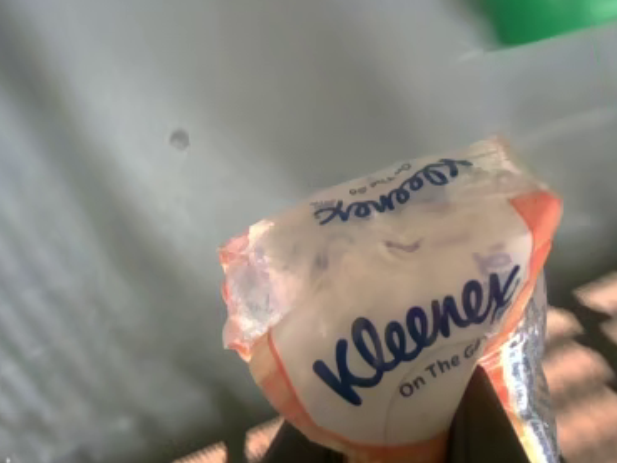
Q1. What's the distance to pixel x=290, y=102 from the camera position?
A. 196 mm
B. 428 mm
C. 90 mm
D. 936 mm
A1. A. 196 mm

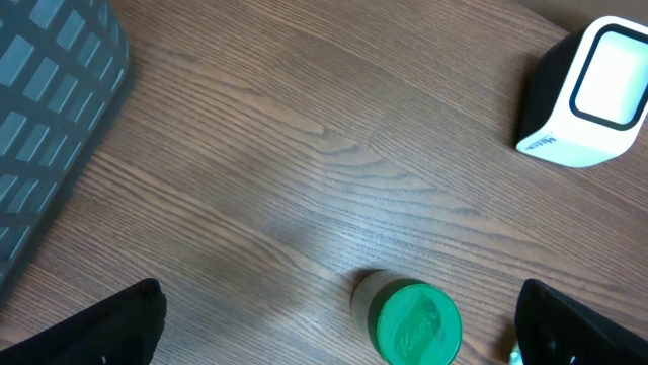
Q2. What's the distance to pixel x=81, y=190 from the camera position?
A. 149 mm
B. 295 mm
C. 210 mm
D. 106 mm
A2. B. 295 mm

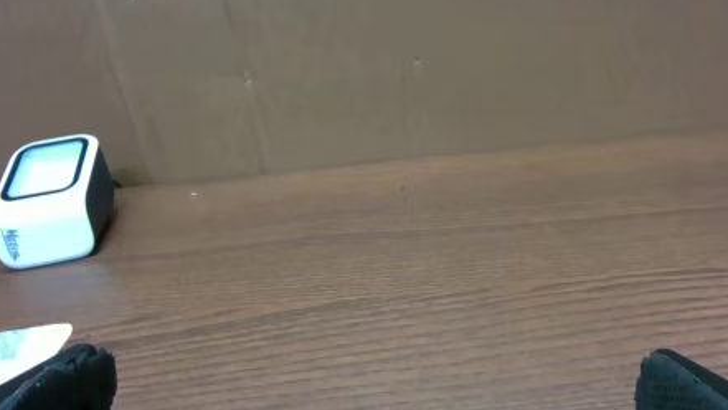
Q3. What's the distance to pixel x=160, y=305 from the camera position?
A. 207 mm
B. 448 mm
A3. B. 448 mm

